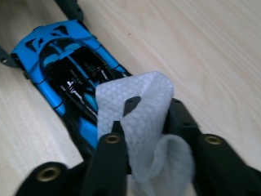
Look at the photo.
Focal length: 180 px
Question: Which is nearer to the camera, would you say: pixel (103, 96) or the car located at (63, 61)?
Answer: Pixel (103, 96) is nearer the lens.

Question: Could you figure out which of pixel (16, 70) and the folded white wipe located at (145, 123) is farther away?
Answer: Pixel (16, 70), by depth.

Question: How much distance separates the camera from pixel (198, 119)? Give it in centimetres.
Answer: Somewhere near 15.0 centimetres.

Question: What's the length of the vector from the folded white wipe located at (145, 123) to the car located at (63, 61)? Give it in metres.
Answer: I get 0.096 metres.

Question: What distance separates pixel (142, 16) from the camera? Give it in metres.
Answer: Roughly 0.201 metres from the viewpoint.

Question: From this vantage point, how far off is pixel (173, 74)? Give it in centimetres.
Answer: Pixel (173, 74) sits about 16.8 centimetres away.

